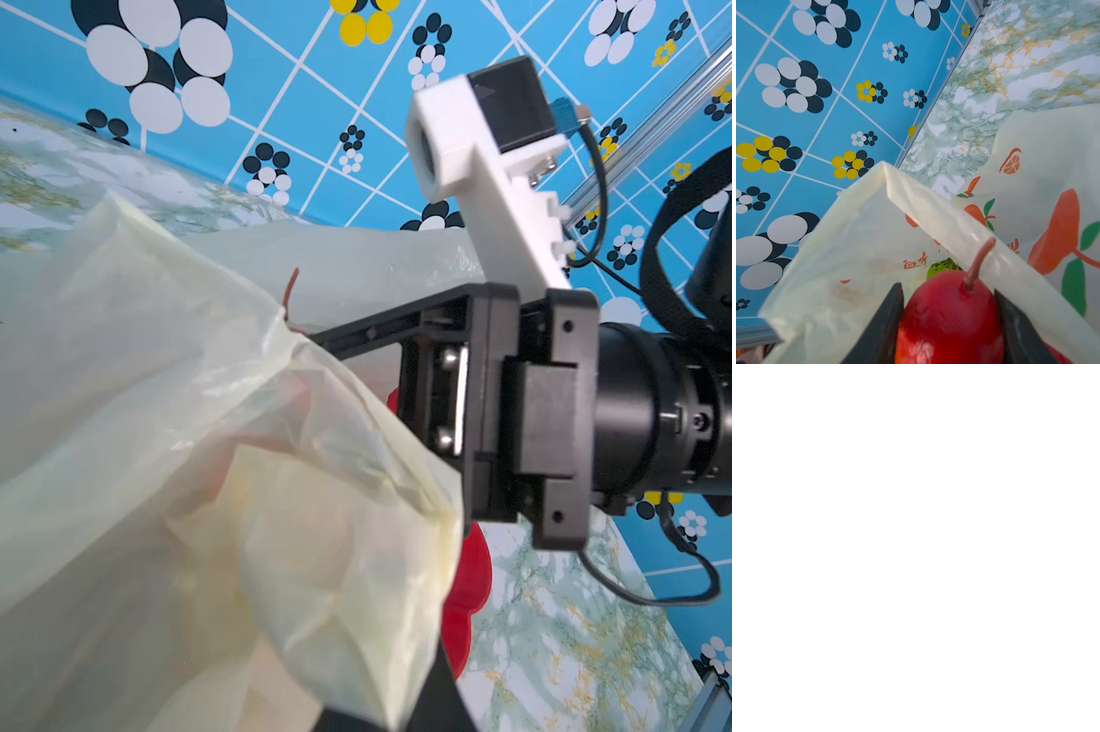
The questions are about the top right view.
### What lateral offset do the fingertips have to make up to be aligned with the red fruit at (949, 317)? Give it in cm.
About 0.2 centimeters to the right.

